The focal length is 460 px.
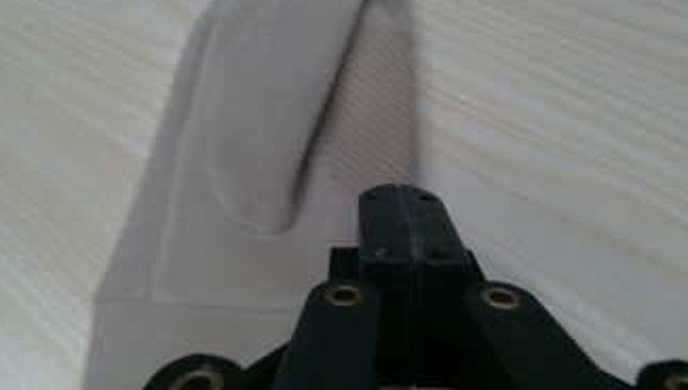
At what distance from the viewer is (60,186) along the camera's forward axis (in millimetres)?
152

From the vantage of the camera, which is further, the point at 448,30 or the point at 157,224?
the point at 448,30

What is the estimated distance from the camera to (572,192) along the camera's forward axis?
144 mm

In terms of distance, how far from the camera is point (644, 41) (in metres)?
0.17

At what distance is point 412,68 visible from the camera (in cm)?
16.7

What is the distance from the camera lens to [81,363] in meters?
0.12

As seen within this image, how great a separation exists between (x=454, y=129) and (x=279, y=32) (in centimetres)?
7.4

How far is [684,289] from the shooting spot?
5.06 inches

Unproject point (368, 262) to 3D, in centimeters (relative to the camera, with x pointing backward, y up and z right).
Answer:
(-7.5, -1.1, 0.4)

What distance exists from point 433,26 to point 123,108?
12.1 cm

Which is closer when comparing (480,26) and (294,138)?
(294,138)

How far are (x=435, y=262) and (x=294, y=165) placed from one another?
0.237 feet

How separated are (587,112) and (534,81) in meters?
0.02

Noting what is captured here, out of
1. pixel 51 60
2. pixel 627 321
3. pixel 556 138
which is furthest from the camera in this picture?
pixel 51 60

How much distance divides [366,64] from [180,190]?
0.253ft

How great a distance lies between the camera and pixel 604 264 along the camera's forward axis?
133mm

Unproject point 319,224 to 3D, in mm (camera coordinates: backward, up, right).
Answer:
(-128, -8, -7)

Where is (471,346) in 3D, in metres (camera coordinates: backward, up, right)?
(-0.065, -0.021, 0.018)

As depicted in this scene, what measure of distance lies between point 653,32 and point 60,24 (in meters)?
0.24

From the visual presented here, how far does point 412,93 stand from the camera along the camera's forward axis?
160 mm

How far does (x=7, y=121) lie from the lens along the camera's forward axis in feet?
0.54

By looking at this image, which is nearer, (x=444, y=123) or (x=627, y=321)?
(x=627, y=321)

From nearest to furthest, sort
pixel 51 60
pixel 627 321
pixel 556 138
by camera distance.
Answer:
1. pixel 627 321
2. pixel 556 138
3. pixel 51 60
